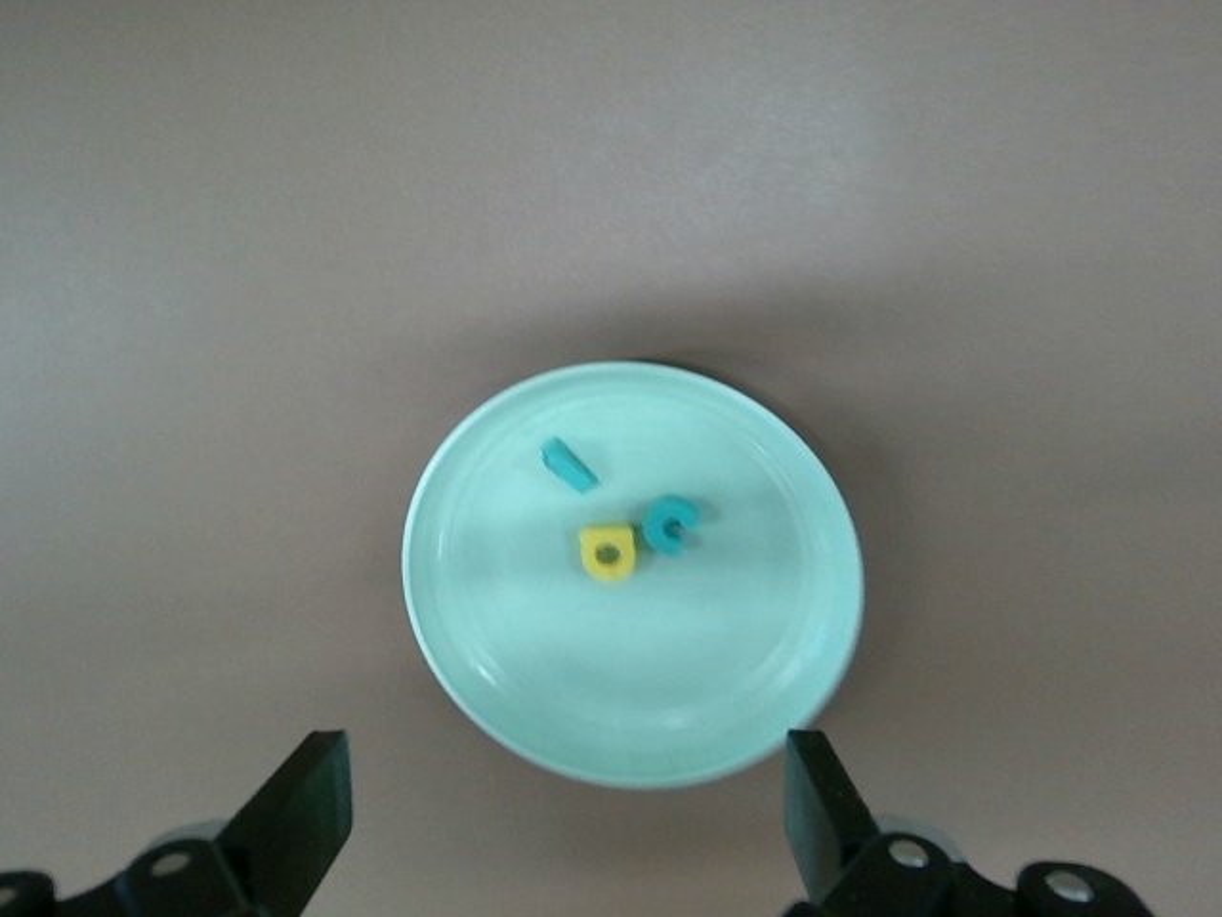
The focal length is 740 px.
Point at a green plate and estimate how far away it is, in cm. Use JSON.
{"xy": [663, 677], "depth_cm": 34.5}
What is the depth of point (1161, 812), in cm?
34.4
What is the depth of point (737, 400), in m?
0.28
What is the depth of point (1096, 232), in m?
0.28
